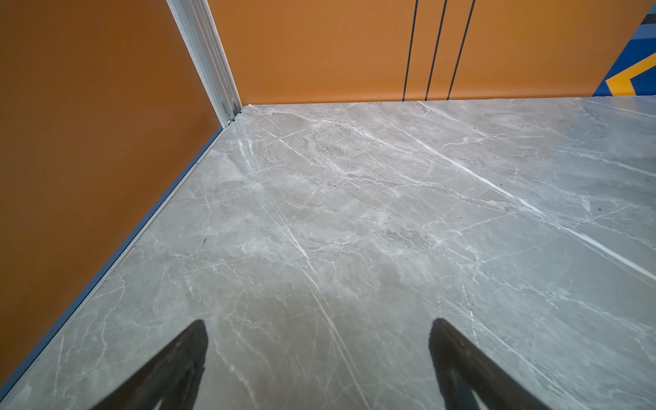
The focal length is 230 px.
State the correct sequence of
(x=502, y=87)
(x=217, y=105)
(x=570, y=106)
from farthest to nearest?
(x=217, y=105) → (x=502, y=87) → (x=570, y=106)

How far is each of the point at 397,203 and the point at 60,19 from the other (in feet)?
1.224

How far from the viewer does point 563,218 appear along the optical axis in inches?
8.15

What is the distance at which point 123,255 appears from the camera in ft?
0.774

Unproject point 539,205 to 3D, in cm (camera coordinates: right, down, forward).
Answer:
(20.6, 0.3, 21.9)

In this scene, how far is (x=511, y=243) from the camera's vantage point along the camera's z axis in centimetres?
19.6

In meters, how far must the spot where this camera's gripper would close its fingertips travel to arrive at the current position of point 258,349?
0.096

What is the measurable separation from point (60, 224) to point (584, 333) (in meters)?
0.440

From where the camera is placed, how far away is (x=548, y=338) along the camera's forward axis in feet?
0.491

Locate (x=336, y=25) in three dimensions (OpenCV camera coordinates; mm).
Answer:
(19, -257, 357)

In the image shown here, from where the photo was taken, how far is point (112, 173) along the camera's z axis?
270 mm

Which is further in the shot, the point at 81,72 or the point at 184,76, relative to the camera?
the point at 184,76

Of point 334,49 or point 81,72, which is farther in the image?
point 334,49

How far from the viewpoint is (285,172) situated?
0.961 ft

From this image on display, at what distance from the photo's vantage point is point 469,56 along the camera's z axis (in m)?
0.350

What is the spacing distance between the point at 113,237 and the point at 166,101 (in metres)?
0.190

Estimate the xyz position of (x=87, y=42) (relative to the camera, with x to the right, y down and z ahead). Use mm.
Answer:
(-252, -159, 244)

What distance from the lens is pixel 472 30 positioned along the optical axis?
0.330 m

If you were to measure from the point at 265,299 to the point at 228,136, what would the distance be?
27.7 cm

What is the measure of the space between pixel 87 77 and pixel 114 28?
0.230ft

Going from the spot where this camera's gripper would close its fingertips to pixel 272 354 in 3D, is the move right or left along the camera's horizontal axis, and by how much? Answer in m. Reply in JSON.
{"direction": "left", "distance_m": 0.036}

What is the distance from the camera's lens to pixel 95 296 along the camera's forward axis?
20.7 cm

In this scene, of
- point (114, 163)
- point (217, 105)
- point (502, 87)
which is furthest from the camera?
point (217, 105)

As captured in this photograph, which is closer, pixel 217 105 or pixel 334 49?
pixel 334 49

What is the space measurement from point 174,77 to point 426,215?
399 millimetres

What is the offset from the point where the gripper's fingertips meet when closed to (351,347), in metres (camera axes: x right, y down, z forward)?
(0.019, 0.044, 0.063)

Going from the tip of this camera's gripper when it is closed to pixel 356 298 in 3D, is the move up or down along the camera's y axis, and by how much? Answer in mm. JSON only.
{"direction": "down", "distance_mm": 20}
